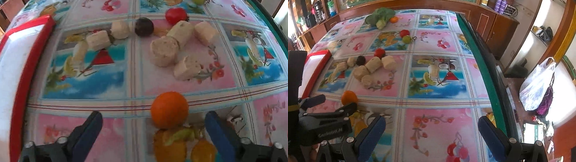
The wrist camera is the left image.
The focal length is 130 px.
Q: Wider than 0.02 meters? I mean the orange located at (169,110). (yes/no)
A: Yes
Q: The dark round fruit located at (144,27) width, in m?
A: 0.026 meters
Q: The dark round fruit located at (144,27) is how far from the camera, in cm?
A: 17.1 centimeters
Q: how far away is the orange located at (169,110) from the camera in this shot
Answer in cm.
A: 10.9 centimeters
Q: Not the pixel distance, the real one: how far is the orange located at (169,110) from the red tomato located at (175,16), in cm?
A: 13.6 centimeters
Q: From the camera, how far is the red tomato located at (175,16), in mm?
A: 181 millimeters
